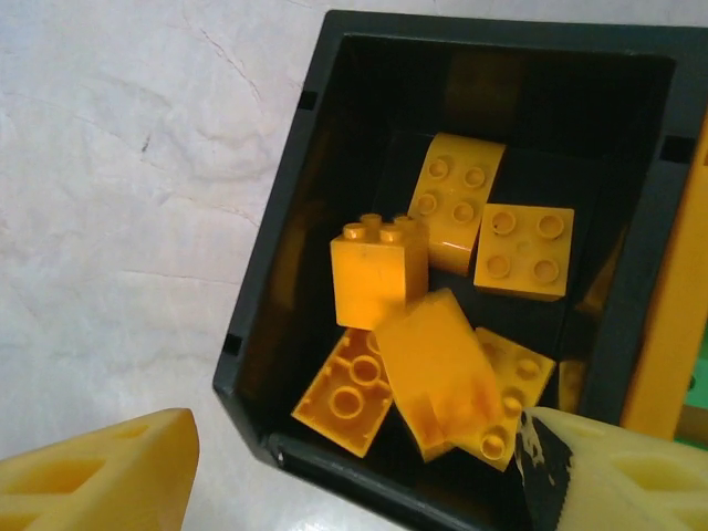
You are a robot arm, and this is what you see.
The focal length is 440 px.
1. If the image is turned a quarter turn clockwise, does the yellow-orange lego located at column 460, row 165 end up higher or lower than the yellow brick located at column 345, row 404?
lower
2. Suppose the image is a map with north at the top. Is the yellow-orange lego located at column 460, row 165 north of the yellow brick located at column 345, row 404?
yes
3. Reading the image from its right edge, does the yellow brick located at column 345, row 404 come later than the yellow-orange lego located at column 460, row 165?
yes
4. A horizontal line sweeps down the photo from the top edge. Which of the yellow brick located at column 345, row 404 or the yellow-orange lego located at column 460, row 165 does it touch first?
the yellow-orange lego
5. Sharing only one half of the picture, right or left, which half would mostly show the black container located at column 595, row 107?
right
